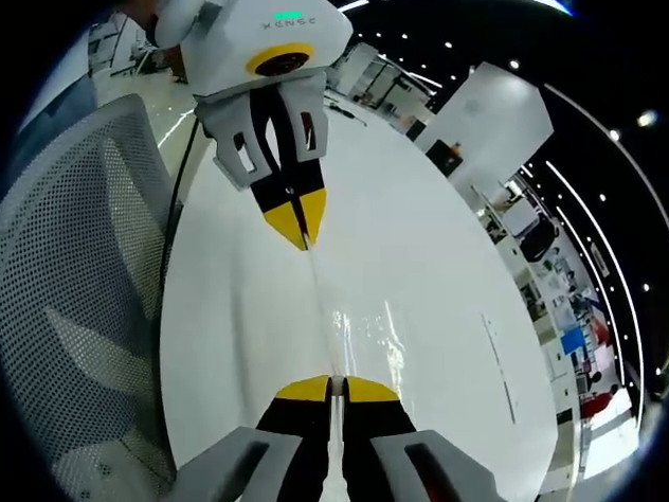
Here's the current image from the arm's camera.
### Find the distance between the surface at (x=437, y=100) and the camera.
I'd say 89 inches.

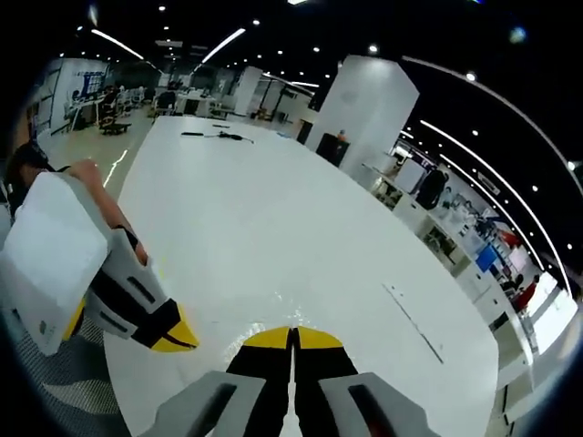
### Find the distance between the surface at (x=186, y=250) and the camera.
I'd say 12 inches.

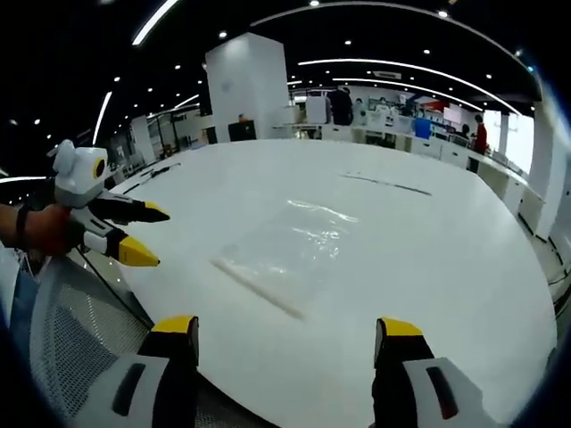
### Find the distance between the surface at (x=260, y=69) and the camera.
I'd say 75 inches.

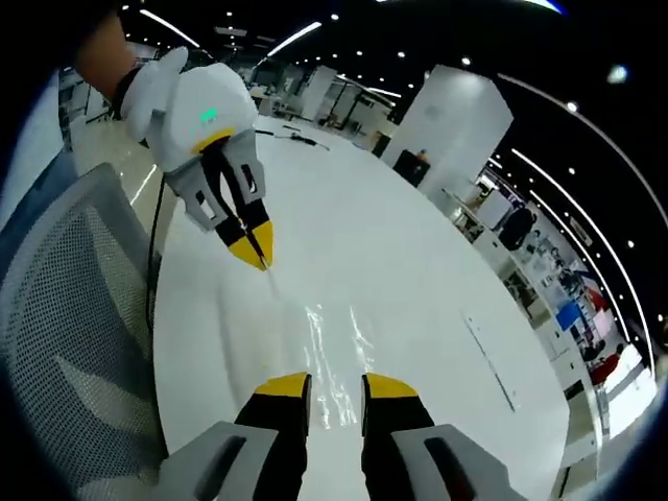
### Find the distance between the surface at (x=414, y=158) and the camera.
I'd say 82 inches.

